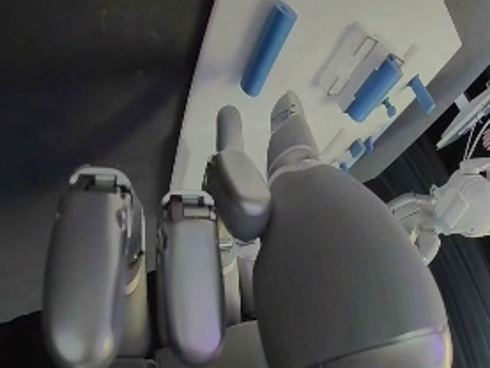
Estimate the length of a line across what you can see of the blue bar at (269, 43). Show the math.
Real size: about 4.9 cm
Edges: (248, 92), (287, 5)
Size in the image = sqrt((287 - 248)^2 + (92 - 5)^2) = 95 px
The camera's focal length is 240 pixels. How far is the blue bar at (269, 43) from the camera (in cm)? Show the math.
Distance from the camera = focal length * real size / size in the image = 240 * 4.9 / 95 = 12.4 cm
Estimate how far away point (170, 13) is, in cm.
10.0
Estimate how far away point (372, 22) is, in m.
0.171
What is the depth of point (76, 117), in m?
0.108
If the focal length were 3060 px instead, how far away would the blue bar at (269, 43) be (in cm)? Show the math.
Distance from the camera = focal length * real size / size in the image = 3060 * 4.9 / 95 = 157.8 cm
